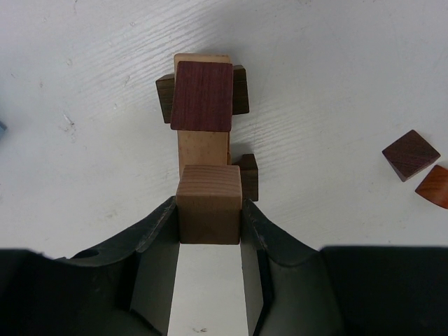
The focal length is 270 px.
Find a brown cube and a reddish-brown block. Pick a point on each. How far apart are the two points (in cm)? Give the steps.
Brown cube: at (208, 203), depth ≈ 12.6 cm
Reddish-brown block: at (204, 95), depth ≈ 13.9 cm
Gap in the image plane ≈ 5.3 cm
Depth gap = 13.9 - 12.6 = 1.3 cm
Total distance = sqrt(gap in the image plane^2 + depth gap^2) = sqrt(5.3^2 + 1.3^2) = 5.5 cm
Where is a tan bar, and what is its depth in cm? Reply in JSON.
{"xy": [201, 146], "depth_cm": 16.7}
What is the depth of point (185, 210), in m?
0.128
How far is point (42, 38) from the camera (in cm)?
19.4
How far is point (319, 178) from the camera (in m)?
0.243
